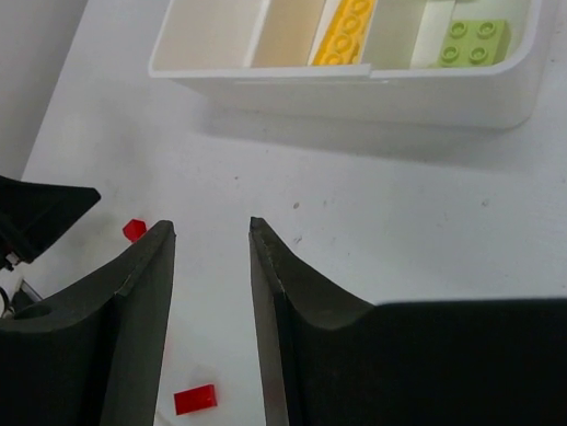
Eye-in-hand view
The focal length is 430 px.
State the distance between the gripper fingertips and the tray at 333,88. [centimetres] 14.0 cm
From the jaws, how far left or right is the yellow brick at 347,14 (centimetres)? 10.0 cm right
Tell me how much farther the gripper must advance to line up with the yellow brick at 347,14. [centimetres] 22.6 cm
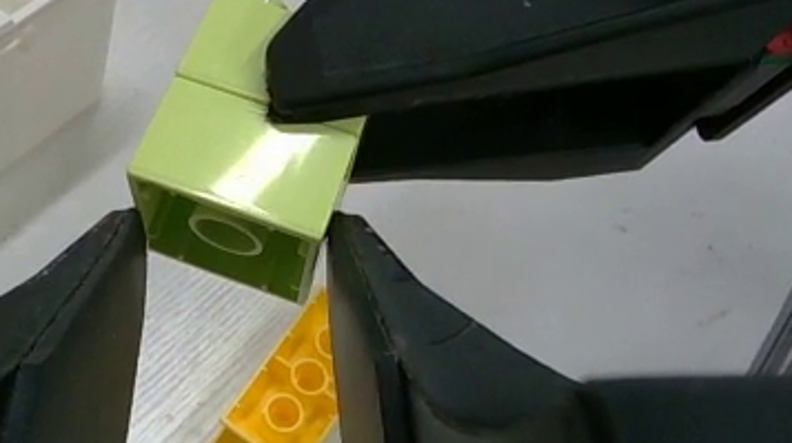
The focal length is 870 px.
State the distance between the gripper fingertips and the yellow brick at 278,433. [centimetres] 15.8 cm
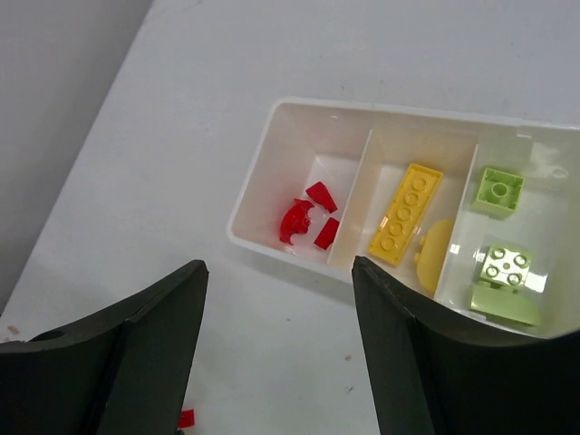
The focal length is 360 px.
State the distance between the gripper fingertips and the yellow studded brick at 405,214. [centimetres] 21.6 cm
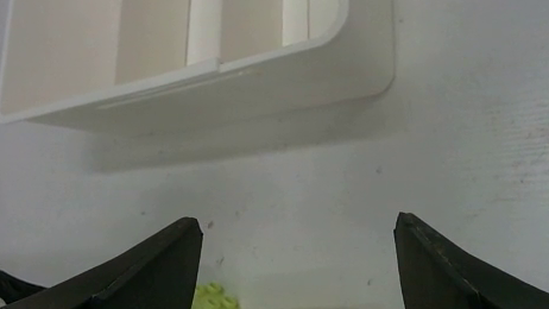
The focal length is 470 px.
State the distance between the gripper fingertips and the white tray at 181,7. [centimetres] 26.2 cm
